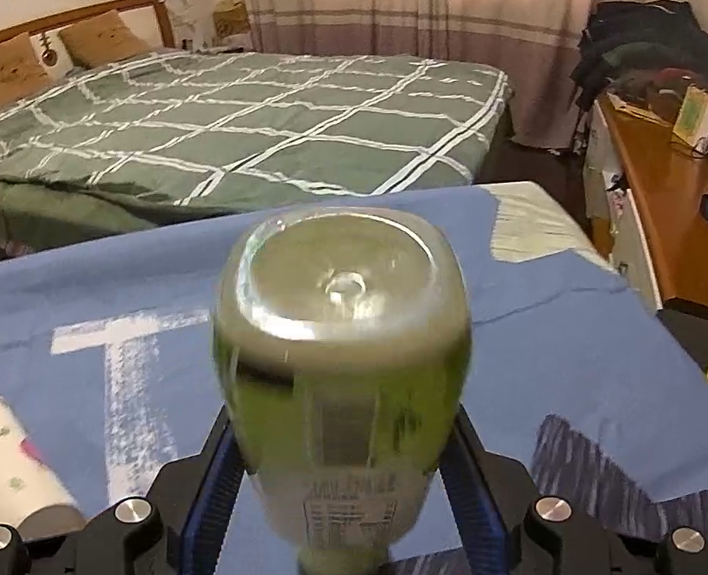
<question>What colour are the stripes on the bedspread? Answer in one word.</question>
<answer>White</answer>
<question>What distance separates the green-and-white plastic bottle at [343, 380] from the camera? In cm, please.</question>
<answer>7.7</answer>
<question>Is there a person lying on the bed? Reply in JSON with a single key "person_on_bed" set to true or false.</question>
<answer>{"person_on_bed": false}</answer>
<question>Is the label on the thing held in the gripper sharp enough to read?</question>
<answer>No, it's too blurry</answer>
